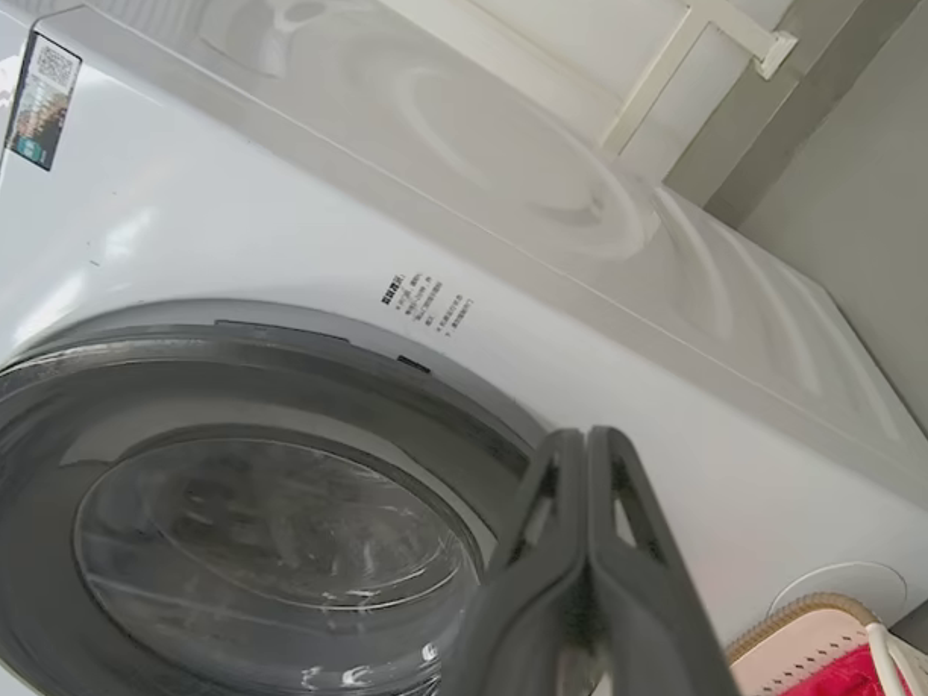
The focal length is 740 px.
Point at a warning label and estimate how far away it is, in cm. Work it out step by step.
Pixel: (423, 302)
Opposite edges: (391, 281), (462, 322)
Size in the image = √((462 − 391)² + (322 − 281)²) = 82 px
Actual size ≈ 4.6 cm
Depth = focal length × actual size ÷ size in the image = 740 × 4.6 ÷ 82 = 41.5 cm
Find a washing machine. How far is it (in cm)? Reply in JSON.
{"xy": [208, 279], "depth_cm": 42.1}
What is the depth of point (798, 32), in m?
1.129
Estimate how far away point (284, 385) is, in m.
0.411
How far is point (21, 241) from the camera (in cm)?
41.4
